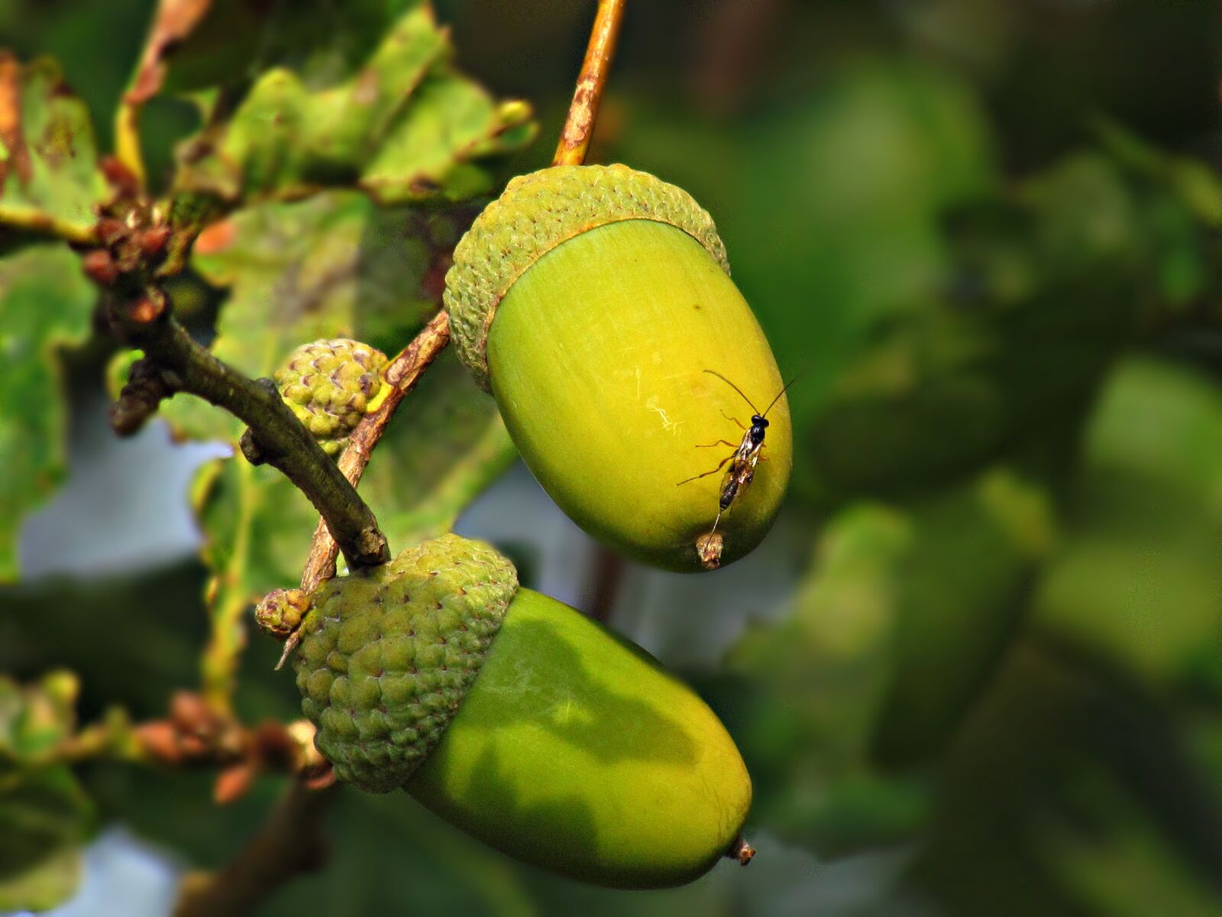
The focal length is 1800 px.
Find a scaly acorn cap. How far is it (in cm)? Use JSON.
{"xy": [547, 229], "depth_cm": 10.8}
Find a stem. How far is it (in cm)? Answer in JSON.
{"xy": [370, 439], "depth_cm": 11.2}
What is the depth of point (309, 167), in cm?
14.2
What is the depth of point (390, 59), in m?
0.14
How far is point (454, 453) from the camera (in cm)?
13.5
